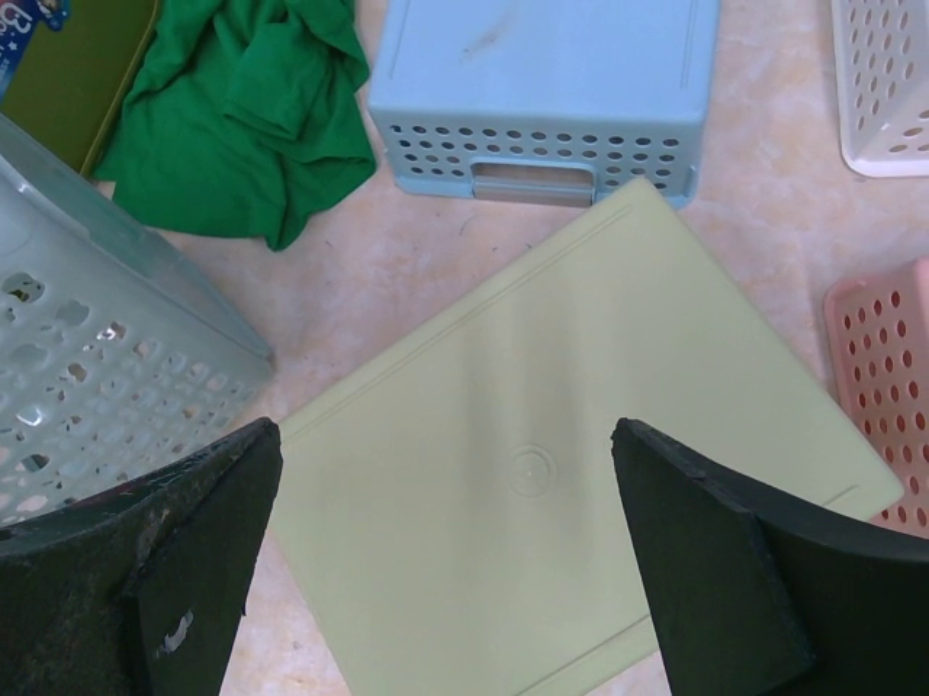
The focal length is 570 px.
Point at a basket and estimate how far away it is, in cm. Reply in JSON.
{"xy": [537, 102], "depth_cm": 30.9}
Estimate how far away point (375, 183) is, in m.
0.416
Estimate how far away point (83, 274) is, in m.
0.236
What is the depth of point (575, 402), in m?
0.277
